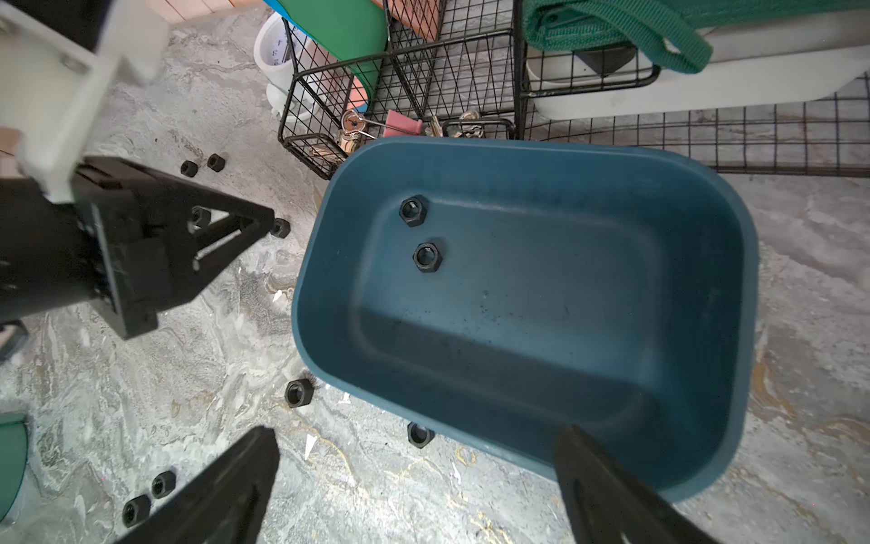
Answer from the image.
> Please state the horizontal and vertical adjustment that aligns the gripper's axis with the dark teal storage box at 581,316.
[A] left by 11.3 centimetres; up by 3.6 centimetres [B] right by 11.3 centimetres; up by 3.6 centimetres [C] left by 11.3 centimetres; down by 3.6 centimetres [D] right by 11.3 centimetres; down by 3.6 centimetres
D
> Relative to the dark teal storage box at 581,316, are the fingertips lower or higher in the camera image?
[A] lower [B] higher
A
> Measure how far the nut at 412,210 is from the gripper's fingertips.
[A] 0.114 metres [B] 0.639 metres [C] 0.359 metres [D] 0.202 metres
D
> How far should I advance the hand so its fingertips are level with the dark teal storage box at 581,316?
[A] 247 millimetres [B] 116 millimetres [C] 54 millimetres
B
